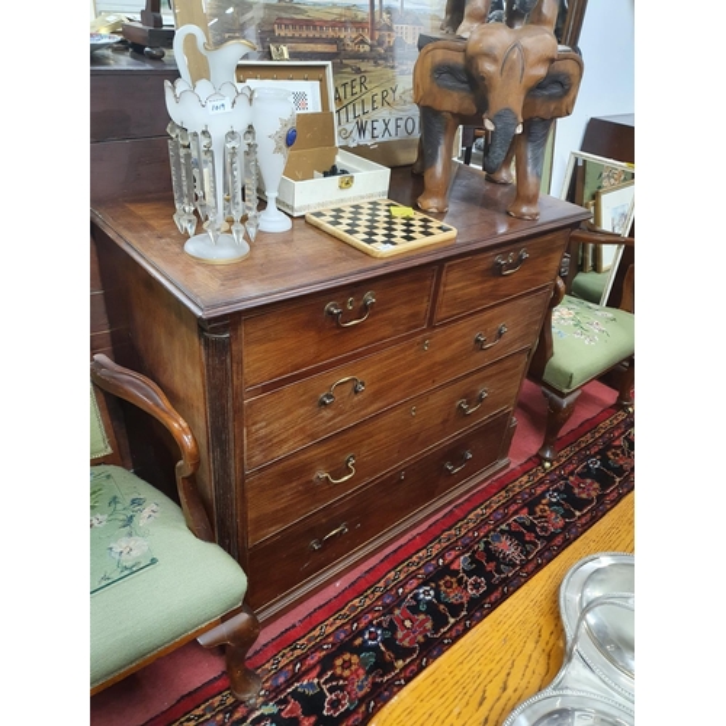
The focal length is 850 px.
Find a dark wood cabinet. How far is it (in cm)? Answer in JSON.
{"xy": [327, 378], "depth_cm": 157.0}
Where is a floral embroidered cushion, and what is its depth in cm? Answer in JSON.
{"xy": [148, 575], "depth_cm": 144.3}
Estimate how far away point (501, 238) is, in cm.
170.1
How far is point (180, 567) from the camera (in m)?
1.47
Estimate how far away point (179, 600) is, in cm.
143.5
